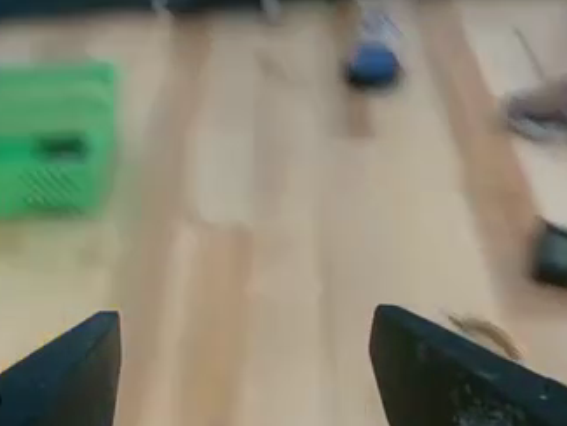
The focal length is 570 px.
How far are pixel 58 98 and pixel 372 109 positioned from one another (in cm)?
23.8

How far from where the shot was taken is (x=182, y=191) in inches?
15.21

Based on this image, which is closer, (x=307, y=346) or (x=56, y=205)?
(x=307, y=346)

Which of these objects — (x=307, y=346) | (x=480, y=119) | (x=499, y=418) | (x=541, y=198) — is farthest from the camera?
(x=480, y=119)

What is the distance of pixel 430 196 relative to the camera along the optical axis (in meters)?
0.379

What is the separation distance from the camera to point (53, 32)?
21.40 inches

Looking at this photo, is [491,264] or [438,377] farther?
[491,264]

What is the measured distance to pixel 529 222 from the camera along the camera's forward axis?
1.188 feet

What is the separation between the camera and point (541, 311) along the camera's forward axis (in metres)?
0.319

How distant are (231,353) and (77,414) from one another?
0.230m

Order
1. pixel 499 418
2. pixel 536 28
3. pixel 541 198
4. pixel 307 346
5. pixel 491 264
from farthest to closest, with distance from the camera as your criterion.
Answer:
pixel 536 28, pixel 541 198, pixel 491 264, pixel 307 346, pixel 499 418

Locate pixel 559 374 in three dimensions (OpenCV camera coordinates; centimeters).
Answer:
(13.3, 7.9, 29.4)

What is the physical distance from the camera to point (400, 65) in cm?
46.2

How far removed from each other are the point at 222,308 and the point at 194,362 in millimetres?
37

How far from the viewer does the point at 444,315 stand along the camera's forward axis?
318mm

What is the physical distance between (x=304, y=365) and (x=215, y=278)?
76 millimetres

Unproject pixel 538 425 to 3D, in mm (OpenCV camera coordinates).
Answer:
(28, 24, 67)

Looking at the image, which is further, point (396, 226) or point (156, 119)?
point (156, 119)

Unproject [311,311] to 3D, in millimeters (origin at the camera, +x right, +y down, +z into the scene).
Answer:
(14, 55, 319)

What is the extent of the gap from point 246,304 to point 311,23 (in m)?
0.314

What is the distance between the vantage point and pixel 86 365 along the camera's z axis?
3.06 inches

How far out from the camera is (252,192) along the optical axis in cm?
38.4

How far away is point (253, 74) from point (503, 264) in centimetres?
25.1
